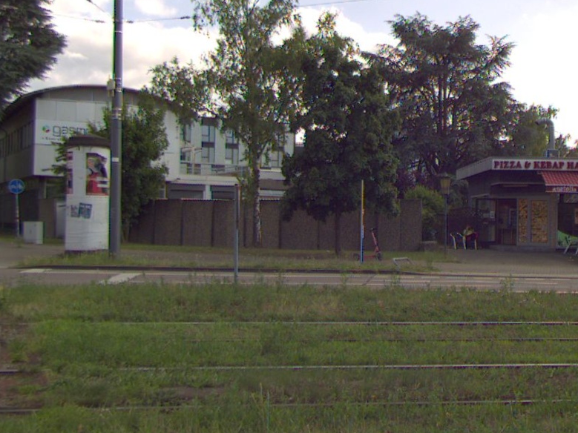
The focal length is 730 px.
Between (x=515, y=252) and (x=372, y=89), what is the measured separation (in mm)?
8503

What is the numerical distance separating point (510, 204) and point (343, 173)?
1036 centimetres

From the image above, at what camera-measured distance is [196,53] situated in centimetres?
3256

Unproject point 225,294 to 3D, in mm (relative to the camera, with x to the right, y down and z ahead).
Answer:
(-963, 1174, 11789)

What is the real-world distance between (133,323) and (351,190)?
1890cm

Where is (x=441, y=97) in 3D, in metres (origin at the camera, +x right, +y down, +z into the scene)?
(12.98, -9.70, 60.62)

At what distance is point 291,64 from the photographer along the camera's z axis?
30303 millimetres

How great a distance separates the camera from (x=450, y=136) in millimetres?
54823

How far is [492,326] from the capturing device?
30.8 ft

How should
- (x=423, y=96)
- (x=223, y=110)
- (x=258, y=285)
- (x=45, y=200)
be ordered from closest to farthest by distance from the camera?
(x=258, y=285) → (x=223, y=110) → (x=45, y=200) → (x=423, y=96)

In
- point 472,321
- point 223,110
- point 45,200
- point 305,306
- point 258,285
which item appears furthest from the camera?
point 45,200

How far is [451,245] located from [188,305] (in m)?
21.7

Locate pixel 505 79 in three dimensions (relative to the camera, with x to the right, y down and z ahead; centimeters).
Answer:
(1718, -1042, 5591)

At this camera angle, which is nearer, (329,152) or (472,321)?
(472,321)

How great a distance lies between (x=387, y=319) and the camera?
10.2m

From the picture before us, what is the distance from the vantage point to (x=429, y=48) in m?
59.8

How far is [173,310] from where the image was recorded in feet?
35.5

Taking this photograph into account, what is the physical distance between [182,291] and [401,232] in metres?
22.6

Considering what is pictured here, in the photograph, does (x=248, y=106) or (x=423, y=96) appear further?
(x=423, y=96)

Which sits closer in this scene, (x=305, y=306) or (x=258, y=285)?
(x=305, y=306)

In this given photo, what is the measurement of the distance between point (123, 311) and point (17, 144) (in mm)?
46047

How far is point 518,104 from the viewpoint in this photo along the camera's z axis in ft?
213

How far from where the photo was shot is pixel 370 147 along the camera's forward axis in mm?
29045
